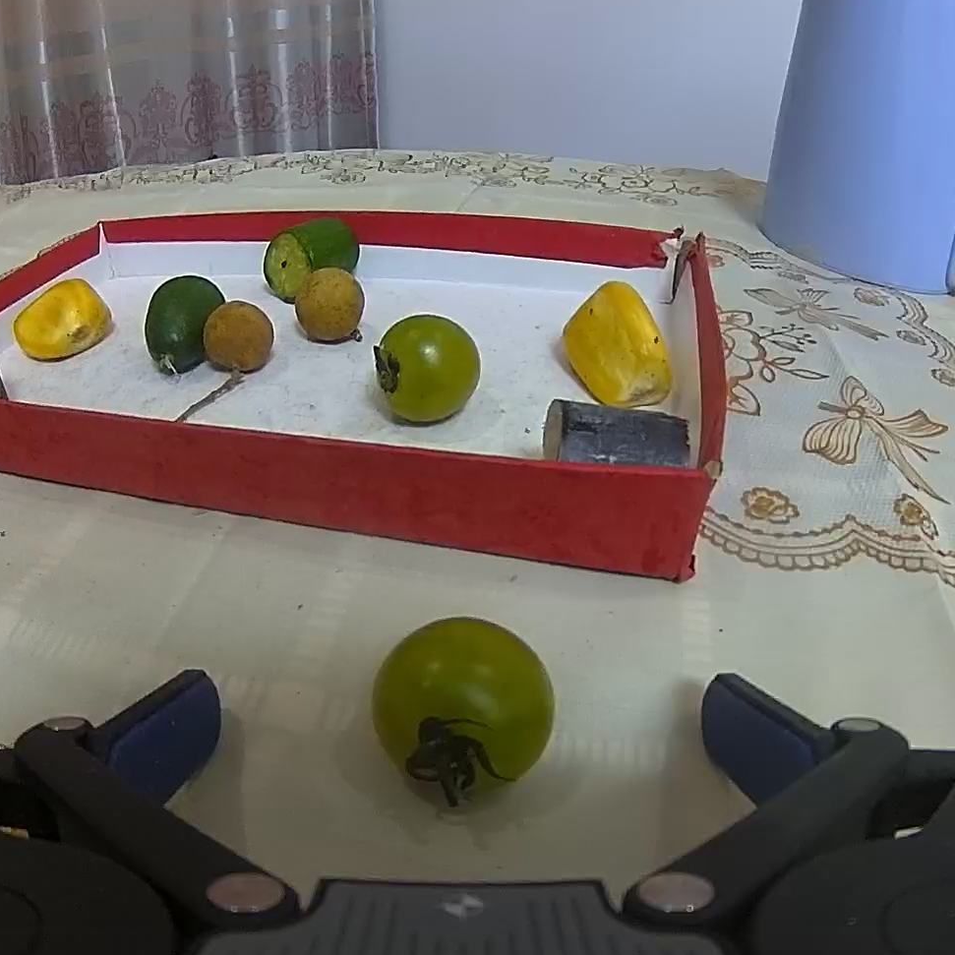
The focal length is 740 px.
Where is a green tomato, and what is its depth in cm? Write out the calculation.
Position in the image: (463, 698)
Endpoints: (400, 643), (527, 770)
Size in the image = sqrt((527 - 400)^2 + (770 - 643)^2) = 180 px
Actual size: about 3.4 cm
Distance = focal length * actual size / size in the image = 740 * 3.4 / 180 = 14.0 cm
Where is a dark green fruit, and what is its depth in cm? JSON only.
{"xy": [179, 308], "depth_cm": 26.6}
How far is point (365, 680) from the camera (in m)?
0.16
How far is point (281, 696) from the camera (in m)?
0.16
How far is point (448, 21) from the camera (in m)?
1.11
